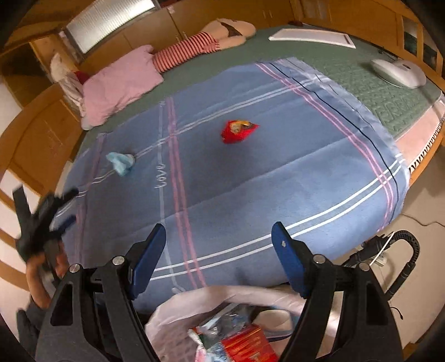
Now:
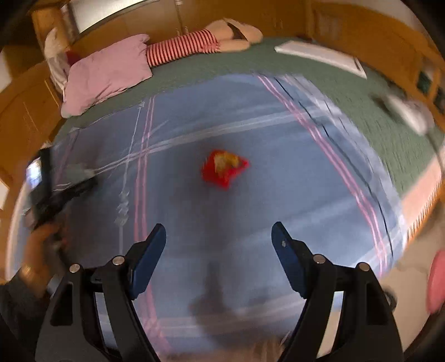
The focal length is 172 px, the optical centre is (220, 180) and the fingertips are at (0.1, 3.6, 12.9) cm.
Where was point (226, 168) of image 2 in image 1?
[241, 131]
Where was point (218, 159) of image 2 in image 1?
[234, 126]
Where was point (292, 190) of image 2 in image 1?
[295, 139]
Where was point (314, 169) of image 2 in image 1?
[311, 122]
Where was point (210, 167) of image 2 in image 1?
[228, 133]
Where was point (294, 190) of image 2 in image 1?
[297, 138]
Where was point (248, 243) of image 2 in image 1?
[266, 179]
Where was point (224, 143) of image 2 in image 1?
[236, 115]
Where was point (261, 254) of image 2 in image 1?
[278, 186]
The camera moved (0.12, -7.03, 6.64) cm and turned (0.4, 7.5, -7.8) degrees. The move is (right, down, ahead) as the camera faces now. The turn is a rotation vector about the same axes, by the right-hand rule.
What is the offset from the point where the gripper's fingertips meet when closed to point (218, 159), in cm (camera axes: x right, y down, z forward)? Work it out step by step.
Match in image 1: (234, 126)
Lens distortion: too large to triangulate
Depth by eye ≈ 24.7 cm
Right of the camera = (x - centre x) × depth / focal length = (218 - 220) × 24.7 / 172 = -0.3 cm
Down from the camera = (y - centre y) × depth / focal length = (159 - 180) × 24.7 / 172 = -3.0 cm
From the fingertips = (right, down, depth) - fingertips = (-0.3, -3.0, 24.7) - (0.1, 3.6, 12.9) = (-0.4, -6.6, 11.8) cm
Between the fingers? no
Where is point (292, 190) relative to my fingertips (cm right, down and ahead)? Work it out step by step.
Match in image 1: (295, 139)
Lens distortion: too large to triangulate
Depth by eye ≈ 22.8 cm
Right of the camera ≈ 10.2 cm
Down from the camera ≈ 1.4 cm
From the fingertips = (right, down, depth) - fingertips = (10.2, 1.4, 22.8) - (0.1, 3.6, 12.9) = (10.1, -2.2, 9.9) cm
Between the fingers? no
